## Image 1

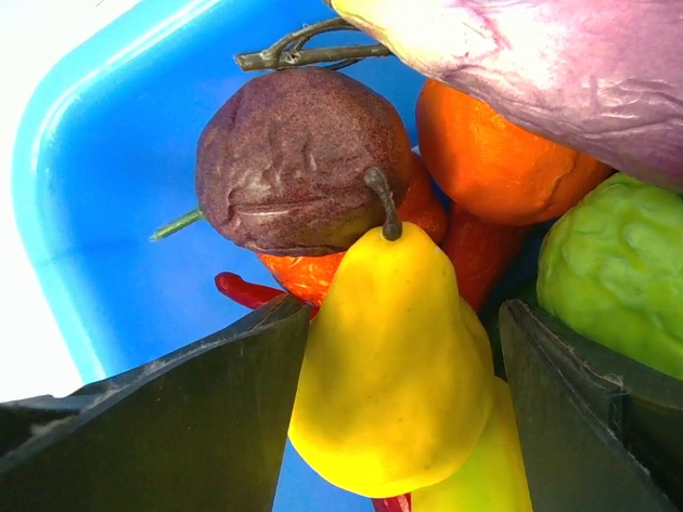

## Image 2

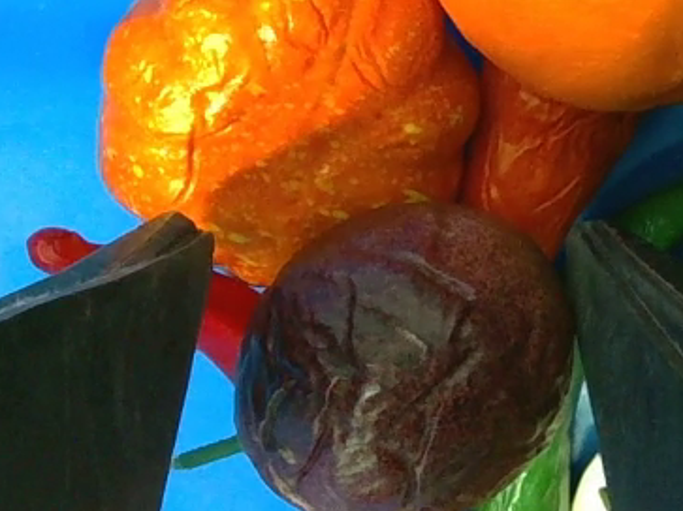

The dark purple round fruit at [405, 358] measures 57 millimeters across.
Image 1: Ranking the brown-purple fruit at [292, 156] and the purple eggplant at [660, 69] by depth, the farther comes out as the brown-purple fruit.
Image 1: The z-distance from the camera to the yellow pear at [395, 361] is 117 millimeters.
